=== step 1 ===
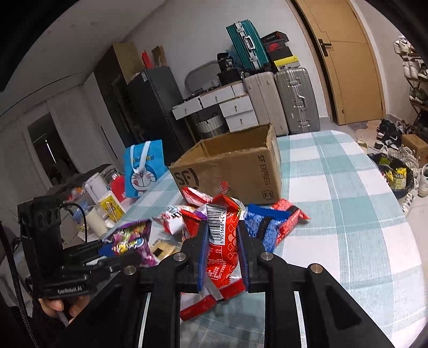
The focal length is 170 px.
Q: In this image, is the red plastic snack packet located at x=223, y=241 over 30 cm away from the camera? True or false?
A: False
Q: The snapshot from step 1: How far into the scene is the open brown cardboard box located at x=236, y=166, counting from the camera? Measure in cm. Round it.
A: I'd say 23 cm.
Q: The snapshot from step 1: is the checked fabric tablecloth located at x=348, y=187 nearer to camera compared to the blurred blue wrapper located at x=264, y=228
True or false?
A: False
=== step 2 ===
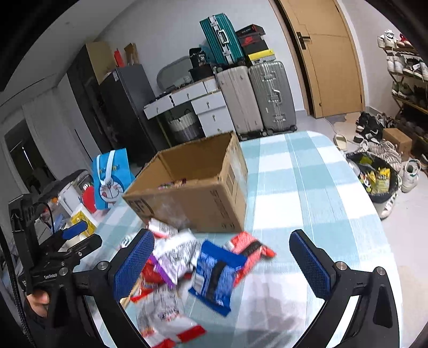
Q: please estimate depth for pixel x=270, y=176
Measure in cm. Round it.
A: 30 cm from the camera.
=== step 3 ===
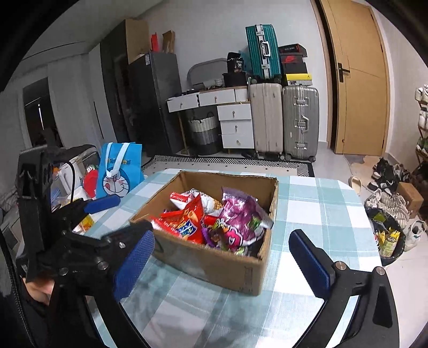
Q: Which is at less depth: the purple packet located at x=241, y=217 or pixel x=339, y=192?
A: The nearer one is the purple packet located at x=241, y=217.
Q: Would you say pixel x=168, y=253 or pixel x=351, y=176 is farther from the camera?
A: It would be pixel x=351, y=176.
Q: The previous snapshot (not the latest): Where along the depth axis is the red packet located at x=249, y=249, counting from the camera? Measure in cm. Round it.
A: Looks like 17 cm.
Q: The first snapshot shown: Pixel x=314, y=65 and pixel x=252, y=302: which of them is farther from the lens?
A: I think pixel x=314, y=65.
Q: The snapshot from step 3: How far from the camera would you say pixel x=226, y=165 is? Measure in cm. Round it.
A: That's 156 cm.
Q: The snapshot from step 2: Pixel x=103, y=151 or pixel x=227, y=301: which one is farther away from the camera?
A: Pixel x=103, y=151, I'd say.
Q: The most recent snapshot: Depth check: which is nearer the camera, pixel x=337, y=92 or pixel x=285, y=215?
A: pixel x=285, y=215
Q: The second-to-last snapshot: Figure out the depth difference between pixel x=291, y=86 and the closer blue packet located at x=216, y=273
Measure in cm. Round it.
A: By about 137 cm.
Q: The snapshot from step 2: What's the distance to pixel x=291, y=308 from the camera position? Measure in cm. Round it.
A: Close to 12 cm.
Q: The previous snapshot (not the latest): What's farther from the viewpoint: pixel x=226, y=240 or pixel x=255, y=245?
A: The more distant is pixel x=226, y=240.
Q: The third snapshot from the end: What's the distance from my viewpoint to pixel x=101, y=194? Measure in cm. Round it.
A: 79 cm from the camera.
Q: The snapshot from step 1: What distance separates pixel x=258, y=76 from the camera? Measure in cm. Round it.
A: Somewhere near 124 cm.
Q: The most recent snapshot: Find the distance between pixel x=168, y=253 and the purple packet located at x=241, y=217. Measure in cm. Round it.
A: Around 11 cm.
